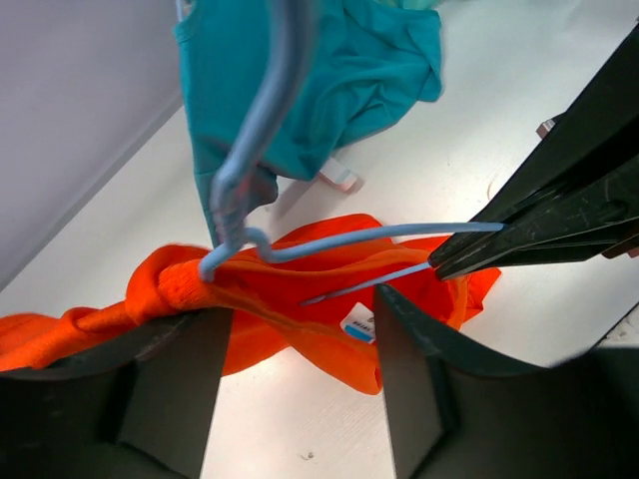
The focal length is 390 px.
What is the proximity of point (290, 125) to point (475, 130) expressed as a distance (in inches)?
10.53

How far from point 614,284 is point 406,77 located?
1.269ft

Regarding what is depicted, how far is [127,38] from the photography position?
555mm

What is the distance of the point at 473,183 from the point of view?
0.544 metres

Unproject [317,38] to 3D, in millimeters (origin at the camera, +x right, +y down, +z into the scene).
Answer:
(2, -304, 568)

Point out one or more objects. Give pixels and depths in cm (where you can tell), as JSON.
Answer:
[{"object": "pale blue hanger", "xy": [350, 238]}, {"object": "bunched shoulder fabric", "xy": [175, 284], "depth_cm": 10.6}]

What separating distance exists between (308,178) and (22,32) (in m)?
0.390

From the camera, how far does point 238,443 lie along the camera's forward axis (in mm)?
549

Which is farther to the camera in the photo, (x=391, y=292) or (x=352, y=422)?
(x=352, y=422)

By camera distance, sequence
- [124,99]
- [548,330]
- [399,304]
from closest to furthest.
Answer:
[399,304], [548,330], [124,99]

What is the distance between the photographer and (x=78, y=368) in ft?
0.222

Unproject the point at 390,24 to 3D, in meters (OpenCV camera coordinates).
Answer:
(0.113, -0.331, 0.578)

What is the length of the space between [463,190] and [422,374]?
1.683 feet

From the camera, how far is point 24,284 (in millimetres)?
687

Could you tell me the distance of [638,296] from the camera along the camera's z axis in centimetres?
47.3

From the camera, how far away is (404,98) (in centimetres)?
57.7

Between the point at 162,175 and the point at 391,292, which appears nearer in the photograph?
the point at 391,292

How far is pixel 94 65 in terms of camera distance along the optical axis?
1.802 feet
